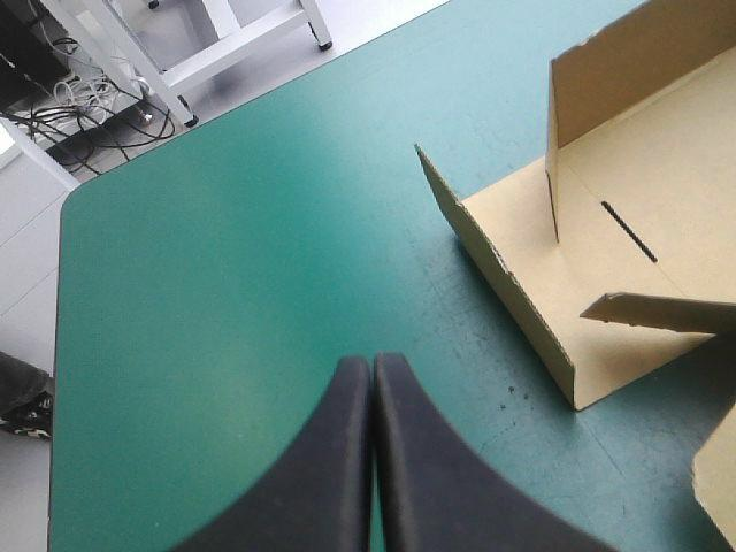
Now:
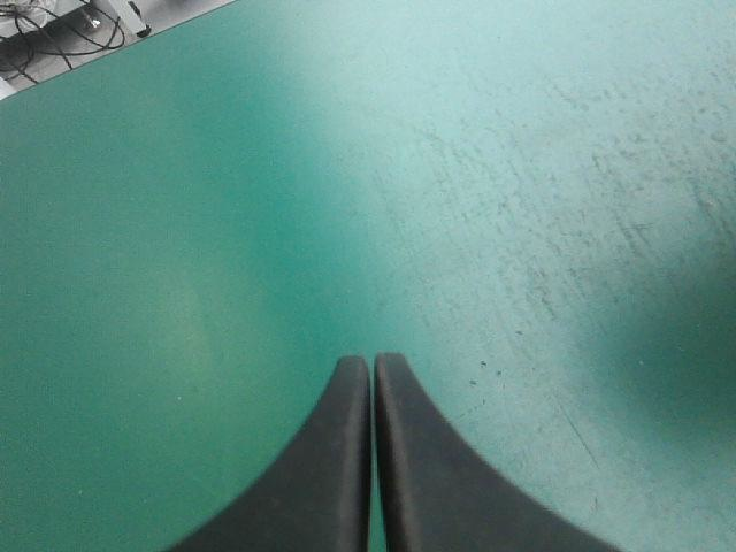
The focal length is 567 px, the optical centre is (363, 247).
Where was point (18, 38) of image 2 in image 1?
[81, 135]
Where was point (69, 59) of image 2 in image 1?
[126, 150]
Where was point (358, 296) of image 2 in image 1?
[394, 334]
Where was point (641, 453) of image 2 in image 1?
[662, 462]
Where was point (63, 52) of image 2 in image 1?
[120, 144]
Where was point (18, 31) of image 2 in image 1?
[80, 129]
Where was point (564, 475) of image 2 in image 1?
[592, 486]
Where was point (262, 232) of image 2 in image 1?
[306, 284]
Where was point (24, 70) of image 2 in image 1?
[86, 162]
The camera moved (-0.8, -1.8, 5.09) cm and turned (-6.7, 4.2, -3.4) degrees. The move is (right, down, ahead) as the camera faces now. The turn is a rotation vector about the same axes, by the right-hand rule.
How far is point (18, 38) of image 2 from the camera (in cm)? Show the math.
Same point in image 1: (81, 135)
Lens distortion: small
With the camera's turn undone = (81, 135) rotated by (6.7, -4.2, 3.4) degrees = (26, 39)
Shift in x = 26 - 18 = 8 px, too small to triangulate
Depth by eye ≈ 206.3 cm
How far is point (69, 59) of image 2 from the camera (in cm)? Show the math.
Same point in image 1: (126, 150)
Lens distortion: small
With the camera's turn undone = (126, 150) rotated by (6.7, -4.2, 3.4) degrees = (76, 59)
Shift in x = 76 - 69 = 7 px, too small to triangulate
Depth by eye ≈ 204.7 cm
